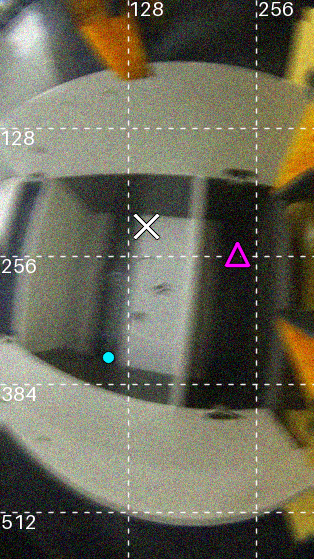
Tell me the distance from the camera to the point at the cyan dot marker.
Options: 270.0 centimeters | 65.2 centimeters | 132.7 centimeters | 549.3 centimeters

65.2 centimeters

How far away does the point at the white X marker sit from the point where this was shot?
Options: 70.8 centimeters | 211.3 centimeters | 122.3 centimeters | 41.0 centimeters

70.8 centimeters

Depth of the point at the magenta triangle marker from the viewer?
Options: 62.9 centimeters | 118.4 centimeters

62.9 centimeters

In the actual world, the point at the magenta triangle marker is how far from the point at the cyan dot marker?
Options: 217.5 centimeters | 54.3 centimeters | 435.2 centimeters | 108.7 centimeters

54.3 centimeters

